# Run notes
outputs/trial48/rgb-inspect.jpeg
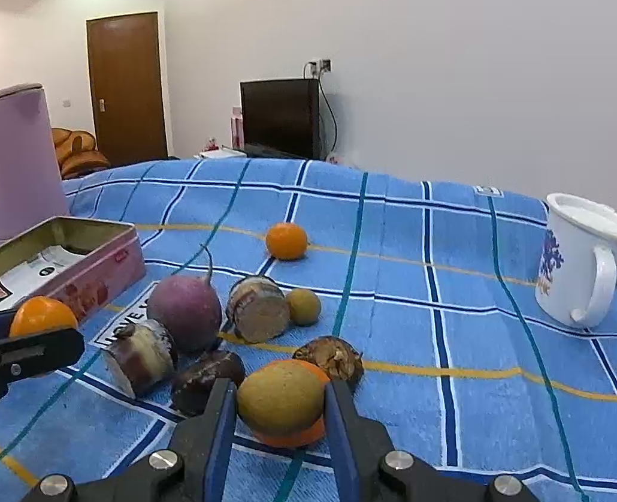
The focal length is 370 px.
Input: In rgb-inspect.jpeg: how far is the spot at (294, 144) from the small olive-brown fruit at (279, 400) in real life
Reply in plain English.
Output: Straight line: 1.98 metres.
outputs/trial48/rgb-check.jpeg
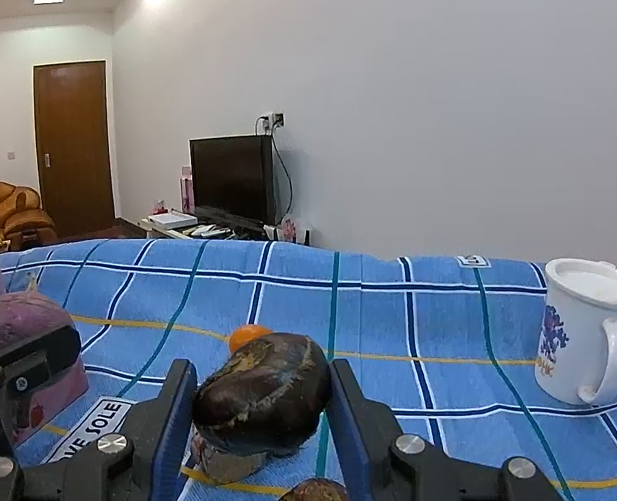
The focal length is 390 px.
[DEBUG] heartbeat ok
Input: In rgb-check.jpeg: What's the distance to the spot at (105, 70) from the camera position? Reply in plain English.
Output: The spot at (105, 70) sits about 3.75 metres away.
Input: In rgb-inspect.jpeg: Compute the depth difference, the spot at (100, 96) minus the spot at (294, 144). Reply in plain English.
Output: Around 1.60 metres deeper.
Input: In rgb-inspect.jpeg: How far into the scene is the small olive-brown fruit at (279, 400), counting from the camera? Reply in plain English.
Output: Its depth is about 0.10 metres.
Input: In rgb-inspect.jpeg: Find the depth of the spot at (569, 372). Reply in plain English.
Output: It's about 0.21 metres away.
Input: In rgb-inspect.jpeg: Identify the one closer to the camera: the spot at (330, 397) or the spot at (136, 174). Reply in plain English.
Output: The spot at (330, 397) is in front.
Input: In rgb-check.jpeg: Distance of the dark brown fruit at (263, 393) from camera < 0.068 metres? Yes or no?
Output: no
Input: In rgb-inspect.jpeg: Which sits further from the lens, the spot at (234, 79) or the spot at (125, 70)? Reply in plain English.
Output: It's the spot at (125, 70).
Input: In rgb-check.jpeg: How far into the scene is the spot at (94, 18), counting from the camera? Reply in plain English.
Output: I'd estimate 3.49 metres.
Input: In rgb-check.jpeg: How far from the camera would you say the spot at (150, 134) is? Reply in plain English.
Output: The depth is 3.12 metres.
